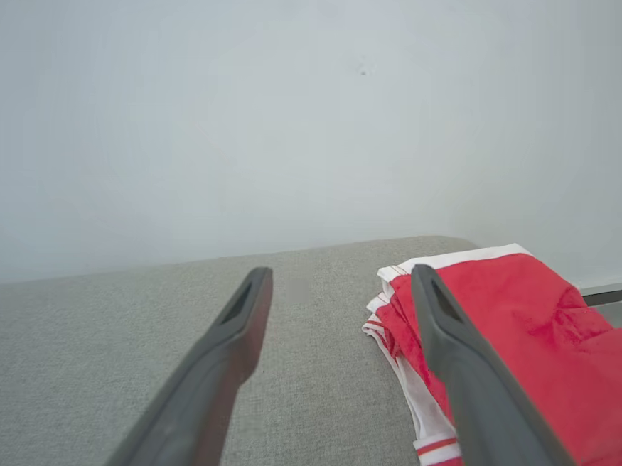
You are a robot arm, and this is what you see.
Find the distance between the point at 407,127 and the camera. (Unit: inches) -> 22.7in.
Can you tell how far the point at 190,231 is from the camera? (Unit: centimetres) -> 63.0cm.
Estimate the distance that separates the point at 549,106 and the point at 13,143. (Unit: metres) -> 0.867m.
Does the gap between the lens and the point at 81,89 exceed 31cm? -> Yes.
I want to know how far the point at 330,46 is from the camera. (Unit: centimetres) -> 51.9cm.
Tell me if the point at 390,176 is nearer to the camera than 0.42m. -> No.
